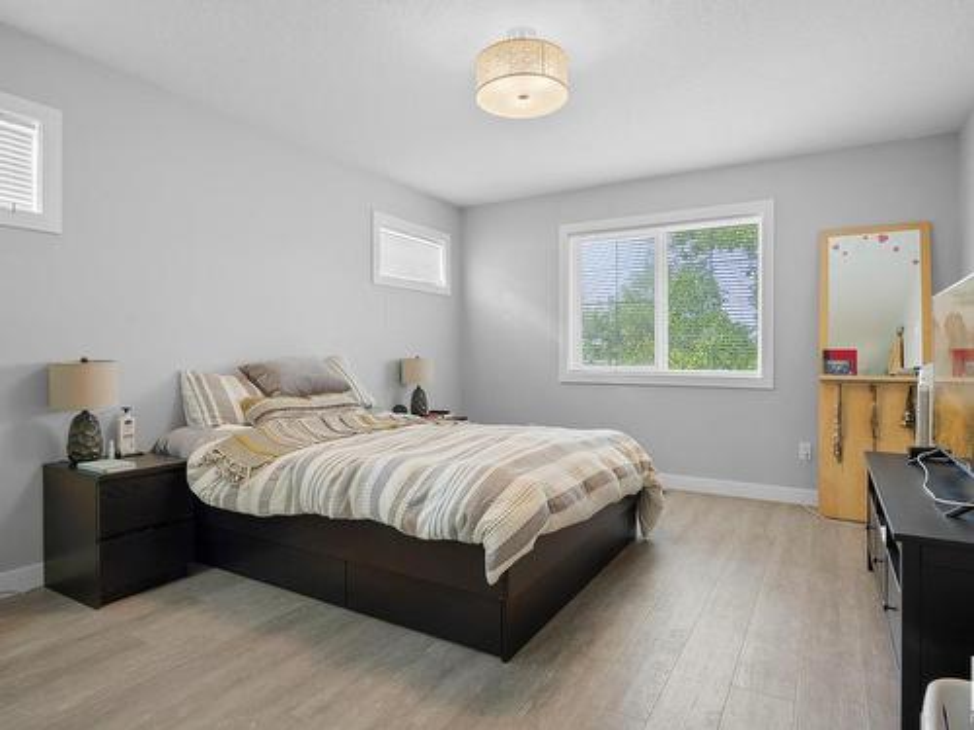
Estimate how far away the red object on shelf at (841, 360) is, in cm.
401.2
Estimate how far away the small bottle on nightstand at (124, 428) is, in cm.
296.9
